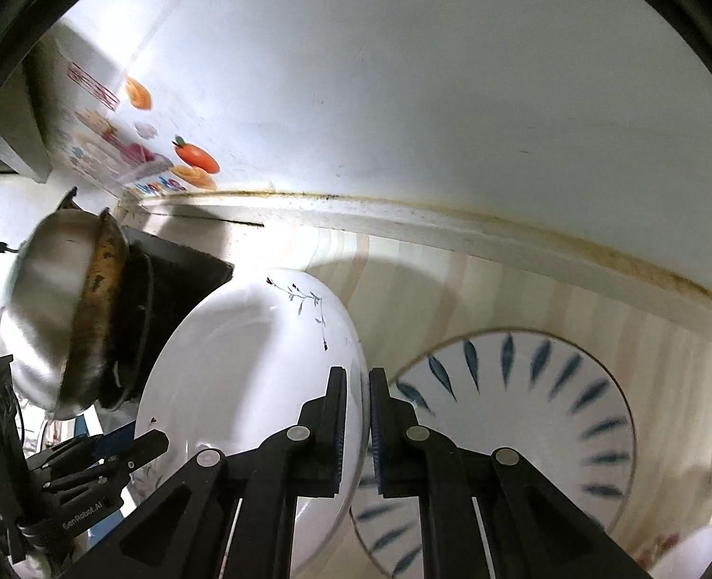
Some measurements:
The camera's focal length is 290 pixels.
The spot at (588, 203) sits 12.3cm from the camera.
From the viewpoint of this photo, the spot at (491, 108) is 10.7cm away.
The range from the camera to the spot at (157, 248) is 43.6cm.
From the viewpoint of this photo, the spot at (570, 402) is 13.8cm away.
